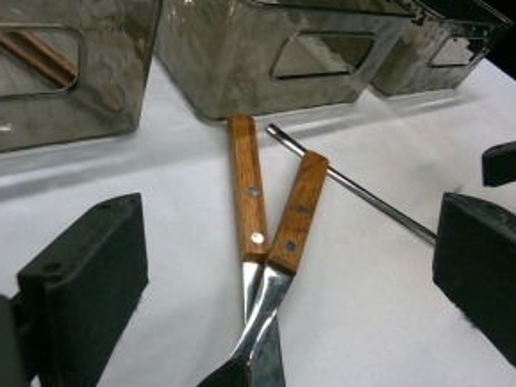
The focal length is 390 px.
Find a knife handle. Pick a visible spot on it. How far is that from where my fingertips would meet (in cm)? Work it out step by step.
Where the fingertips would meet: at (295, 209), depth ≈ 11.2 cm
Knife handle: at (284, 254), depth ≈ 16.1 cm
Forward = object depth − fingertip depth = 16.1 − 11.2 = 4.9 cm
Right of the fingertips ≈ 0.0 cm
Down from the fingertips ≈ 2.1 cm
Distance = √(forward² + right² + down²) = √(4.9² + 0.0² + 2.1²) = 5.3 cm
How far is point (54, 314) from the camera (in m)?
0.06
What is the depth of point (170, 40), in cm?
23.2
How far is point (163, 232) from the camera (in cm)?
17.0
